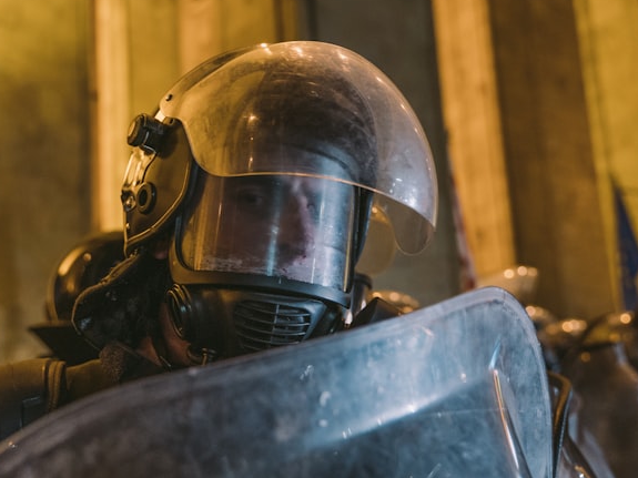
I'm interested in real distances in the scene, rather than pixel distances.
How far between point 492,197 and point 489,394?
924cm

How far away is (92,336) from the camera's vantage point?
5.06ft

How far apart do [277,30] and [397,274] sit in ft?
6.22

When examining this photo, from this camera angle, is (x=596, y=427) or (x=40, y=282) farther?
(x=40, y=282)

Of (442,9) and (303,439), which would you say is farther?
(442,9)

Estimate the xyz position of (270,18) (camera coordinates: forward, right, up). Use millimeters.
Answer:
(6005, -343, 1542)

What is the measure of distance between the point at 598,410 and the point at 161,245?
8.72 ft

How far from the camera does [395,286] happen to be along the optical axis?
19.9ft

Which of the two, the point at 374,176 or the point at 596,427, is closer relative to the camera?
the point at 374,176

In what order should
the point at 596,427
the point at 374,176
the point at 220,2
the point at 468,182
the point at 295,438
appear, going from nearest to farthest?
1. the point at 295,438
2. the point at 374,176
3. the point at 596,427
4. the point at 220,2
5. the point at 468,182

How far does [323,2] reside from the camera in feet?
19.9

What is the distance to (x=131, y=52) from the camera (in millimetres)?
11425

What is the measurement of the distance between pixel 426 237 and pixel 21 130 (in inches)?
207

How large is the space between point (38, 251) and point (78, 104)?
1.29 m

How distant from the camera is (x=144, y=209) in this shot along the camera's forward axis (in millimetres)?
1529

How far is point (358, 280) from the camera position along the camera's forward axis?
2330 millimetres

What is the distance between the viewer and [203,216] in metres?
1.44

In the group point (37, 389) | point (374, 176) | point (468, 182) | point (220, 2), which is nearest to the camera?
point (37, 389)

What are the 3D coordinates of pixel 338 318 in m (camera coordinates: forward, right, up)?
(1.55, 0.04, -0.14)

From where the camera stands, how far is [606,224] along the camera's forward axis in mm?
11126

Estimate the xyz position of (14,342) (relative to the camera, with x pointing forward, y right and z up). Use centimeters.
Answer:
(620, -223, -76)

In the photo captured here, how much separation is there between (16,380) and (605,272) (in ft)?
33.0

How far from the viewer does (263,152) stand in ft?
4.53
